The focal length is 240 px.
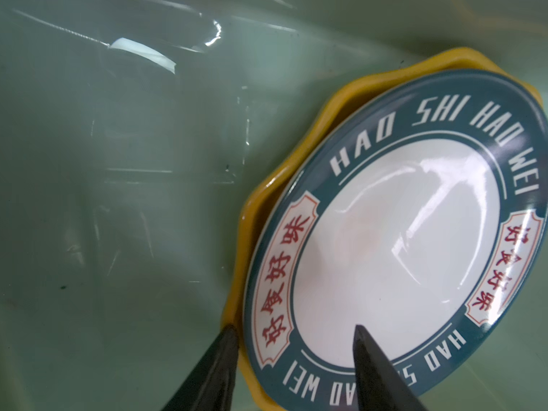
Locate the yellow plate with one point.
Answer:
(253, 227)

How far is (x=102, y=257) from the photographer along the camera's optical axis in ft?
0.34

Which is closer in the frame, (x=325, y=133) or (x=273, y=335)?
(x=325, y=133)

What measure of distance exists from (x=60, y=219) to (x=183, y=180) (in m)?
0.04

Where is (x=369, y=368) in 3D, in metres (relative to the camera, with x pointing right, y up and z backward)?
(0.030, -0.047, -0.074)

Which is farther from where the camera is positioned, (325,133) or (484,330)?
(484,330)

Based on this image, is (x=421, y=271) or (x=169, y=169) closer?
(x=169, y=169)

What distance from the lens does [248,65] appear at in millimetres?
92

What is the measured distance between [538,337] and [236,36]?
267 mm

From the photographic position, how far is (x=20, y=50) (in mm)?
77

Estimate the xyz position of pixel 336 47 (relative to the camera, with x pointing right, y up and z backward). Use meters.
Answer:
(0.026, 0.061, -0.096)

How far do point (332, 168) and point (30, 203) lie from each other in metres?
0.11

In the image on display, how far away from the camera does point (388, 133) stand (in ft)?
0.29

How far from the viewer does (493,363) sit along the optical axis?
18.4 cm

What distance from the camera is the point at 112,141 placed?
0.09 meters

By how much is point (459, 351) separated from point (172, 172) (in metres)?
0.20

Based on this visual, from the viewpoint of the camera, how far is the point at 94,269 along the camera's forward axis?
0.344 ft

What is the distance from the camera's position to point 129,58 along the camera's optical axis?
8.3 cm
